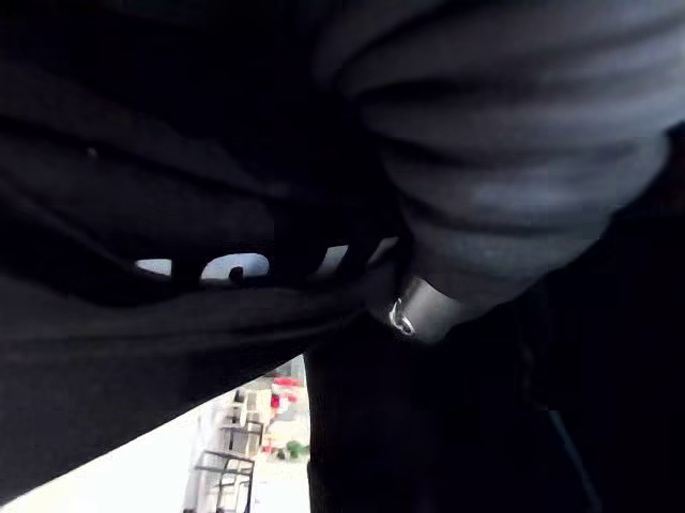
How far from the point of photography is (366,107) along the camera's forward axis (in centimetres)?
6.6

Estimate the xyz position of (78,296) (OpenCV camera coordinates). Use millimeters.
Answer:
(-57, 6, 69)

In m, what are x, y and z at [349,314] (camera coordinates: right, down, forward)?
(0.000, 0.015, 0.099)

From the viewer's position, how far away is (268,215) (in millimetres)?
85

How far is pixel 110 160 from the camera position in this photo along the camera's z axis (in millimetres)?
69

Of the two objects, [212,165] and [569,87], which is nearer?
[569,87]

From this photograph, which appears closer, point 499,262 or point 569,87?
point 569,87

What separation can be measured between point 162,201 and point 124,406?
52 millimetres

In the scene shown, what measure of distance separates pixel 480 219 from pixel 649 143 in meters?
0.034

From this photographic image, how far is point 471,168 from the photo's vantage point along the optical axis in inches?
2.43

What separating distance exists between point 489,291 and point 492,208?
0.023 metres

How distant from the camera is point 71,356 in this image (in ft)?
0.234

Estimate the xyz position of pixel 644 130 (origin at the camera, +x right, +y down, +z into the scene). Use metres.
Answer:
(0.053, -0.025, 0.057)

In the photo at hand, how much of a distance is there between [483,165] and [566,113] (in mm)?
15

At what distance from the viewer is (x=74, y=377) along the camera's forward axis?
0.074 m

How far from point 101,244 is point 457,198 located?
78 mm

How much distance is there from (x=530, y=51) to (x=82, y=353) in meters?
0.105

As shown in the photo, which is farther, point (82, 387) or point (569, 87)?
point (82, 387)

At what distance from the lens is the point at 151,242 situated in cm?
7.7

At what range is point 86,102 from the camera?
65 millimetres

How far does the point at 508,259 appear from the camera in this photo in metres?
0.075
